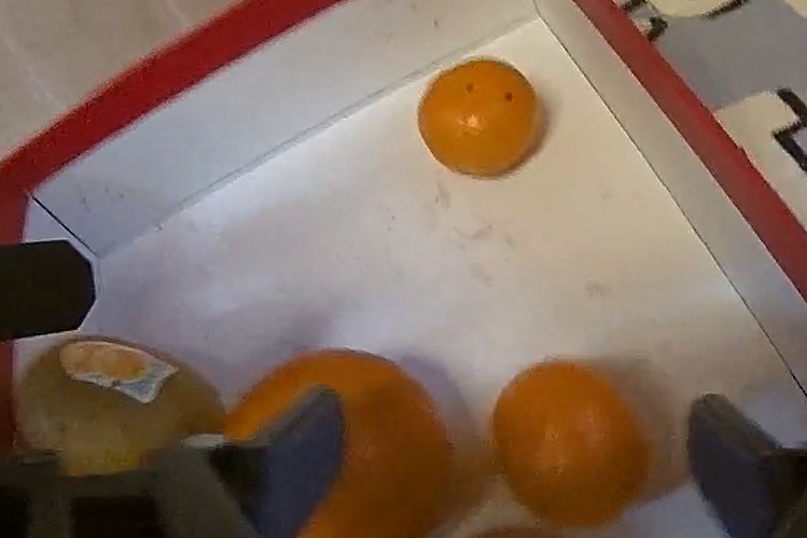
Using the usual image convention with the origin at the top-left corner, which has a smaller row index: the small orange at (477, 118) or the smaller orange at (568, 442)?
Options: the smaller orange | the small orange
the small orange
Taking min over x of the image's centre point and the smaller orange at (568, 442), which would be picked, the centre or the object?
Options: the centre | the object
the centre
